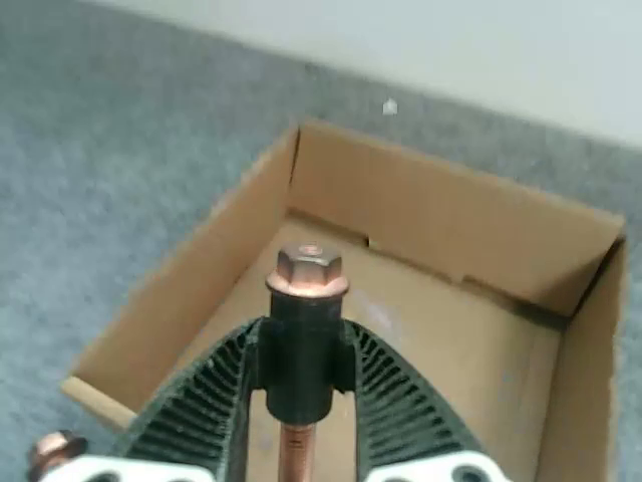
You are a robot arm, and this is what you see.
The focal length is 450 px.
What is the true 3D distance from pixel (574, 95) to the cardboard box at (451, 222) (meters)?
Approximately 0.157 meters.
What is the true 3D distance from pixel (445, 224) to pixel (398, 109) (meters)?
Approximately 0.137 meters.
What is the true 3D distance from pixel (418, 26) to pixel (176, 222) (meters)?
Approximately 0.207 meters.
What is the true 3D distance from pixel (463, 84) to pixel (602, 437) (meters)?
Approximately 0.255 meters.
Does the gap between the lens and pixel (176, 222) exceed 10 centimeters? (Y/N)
Y
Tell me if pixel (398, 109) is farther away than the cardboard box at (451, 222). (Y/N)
Y
